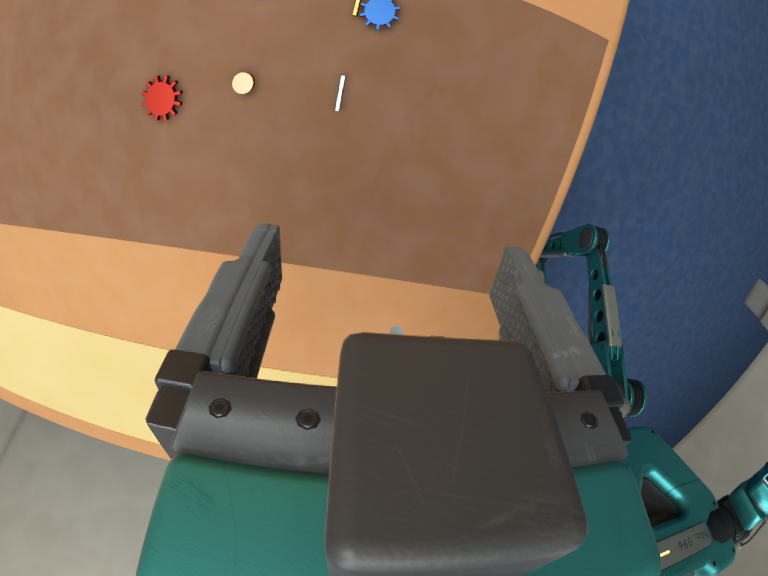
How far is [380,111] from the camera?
31.1 centimetres

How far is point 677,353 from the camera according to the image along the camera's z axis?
1697mm

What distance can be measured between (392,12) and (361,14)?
0.086ft

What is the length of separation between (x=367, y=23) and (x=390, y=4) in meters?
0.026

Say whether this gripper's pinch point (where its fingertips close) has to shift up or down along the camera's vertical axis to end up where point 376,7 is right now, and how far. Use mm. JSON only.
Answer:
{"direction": "up", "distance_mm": 224}

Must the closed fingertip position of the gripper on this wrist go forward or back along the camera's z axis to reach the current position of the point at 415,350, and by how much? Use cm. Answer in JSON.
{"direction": "back", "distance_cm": 10.4}

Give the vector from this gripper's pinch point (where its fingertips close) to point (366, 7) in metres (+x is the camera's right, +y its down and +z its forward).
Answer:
(-0.018, -0.224, 0.091)

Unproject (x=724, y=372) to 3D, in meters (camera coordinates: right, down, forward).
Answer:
(2.570, 0.638, 1.908)

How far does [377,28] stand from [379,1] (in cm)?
2.5

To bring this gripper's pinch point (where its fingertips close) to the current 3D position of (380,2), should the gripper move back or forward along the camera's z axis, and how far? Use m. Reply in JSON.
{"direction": "forward", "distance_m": 0.089}

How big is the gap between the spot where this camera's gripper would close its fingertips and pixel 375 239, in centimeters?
23.5

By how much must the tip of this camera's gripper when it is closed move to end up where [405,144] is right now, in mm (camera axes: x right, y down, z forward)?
(17, -124, 173)

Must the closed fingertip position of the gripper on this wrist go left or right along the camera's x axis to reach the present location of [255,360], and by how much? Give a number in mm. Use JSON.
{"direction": "left", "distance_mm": 46}

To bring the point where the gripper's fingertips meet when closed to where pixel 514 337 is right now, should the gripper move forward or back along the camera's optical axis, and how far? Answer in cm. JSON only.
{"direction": "back", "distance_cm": 2.1}

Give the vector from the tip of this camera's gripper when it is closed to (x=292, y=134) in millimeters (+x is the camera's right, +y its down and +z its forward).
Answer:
(-89, -133, 162)

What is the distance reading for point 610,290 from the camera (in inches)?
28.05

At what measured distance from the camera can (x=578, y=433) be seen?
68 mm

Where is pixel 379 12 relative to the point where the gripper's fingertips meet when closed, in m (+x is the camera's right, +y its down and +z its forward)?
(-0.007, -0.220, 0.094)

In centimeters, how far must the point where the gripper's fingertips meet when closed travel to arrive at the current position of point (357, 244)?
23.9

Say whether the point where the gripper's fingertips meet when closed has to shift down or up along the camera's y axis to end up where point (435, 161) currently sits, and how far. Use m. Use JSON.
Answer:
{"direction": "up", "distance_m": 0.111}
